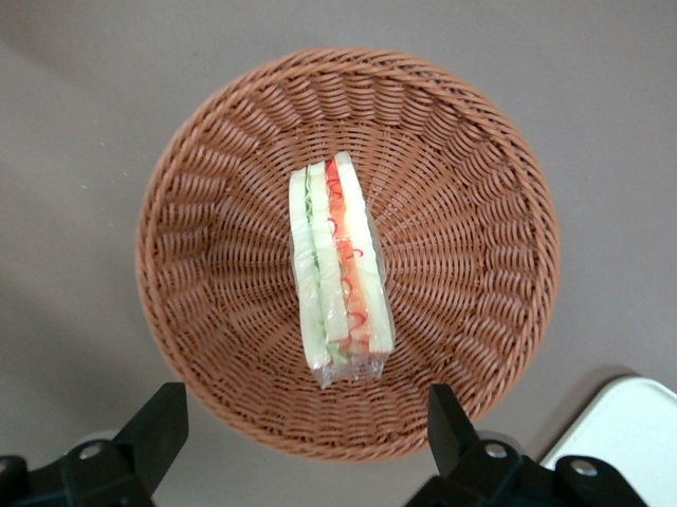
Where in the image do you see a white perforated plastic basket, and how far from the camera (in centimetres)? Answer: This photo doesn't show any white perforated plastic basket.
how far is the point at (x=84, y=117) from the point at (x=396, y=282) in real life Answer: about 28.1 cm
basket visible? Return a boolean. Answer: true
